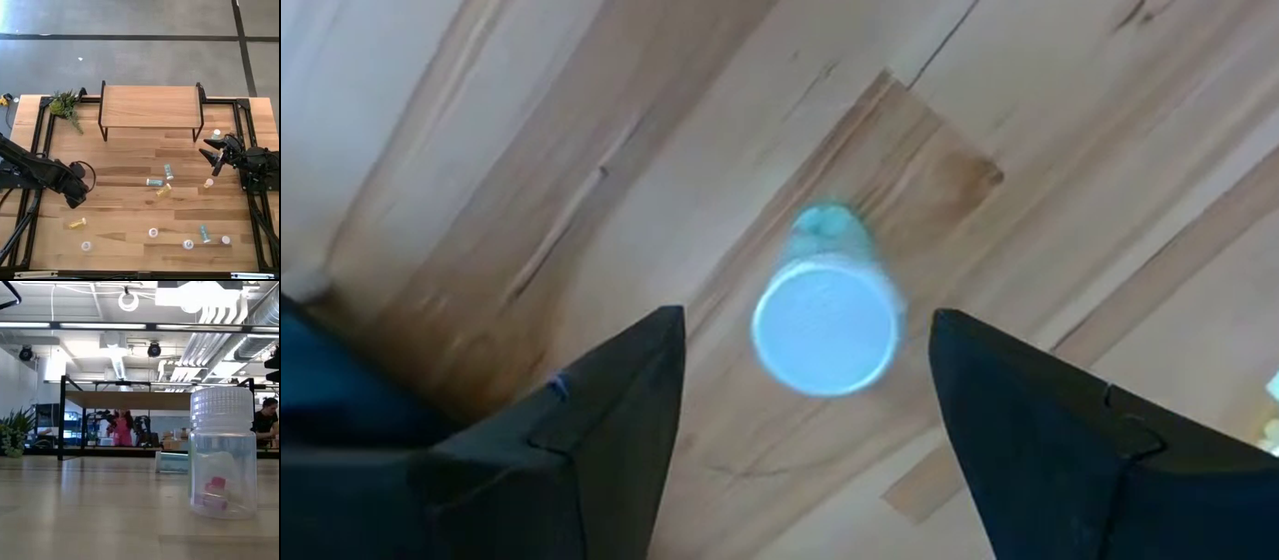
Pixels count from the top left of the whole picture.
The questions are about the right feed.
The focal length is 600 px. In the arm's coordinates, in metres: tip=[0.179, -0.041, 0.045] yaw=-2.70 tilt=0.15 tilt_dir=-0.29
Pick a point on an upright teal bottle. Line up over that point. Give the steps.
Upright teal bottle: pixel (827, 324)
Spot straight below the gripper: (819, 334)
Gap right in the image ≈ 0.001 m
Gap up in the image ≈ 0.002 m
Image right, in the arm's axes = (cos(yaw), sin(yaw)) = (cos(-2.70), sin(-2.70)) = (-0.904, -0.427)
Image up, in the arm's axes = (-sin(yaw), cos(yaw)) = (0.427, -0.904)
Move = gap right * image right + gap up * image up = 0.001 * (-0.904, -0.427) + 0.002 * (0.427, -0.904) = (0.000, -0.002) m
Goal = tip + move = (0.179, -0.041) + (0.000, -0.002) = (0.179, -0.043) m
Length of the move = sqrt(0.000^2 + (-0.002)^2) = 0.002 m
Lined up before moving (within 0.02 m)? 0.002 < 0.02, so yes
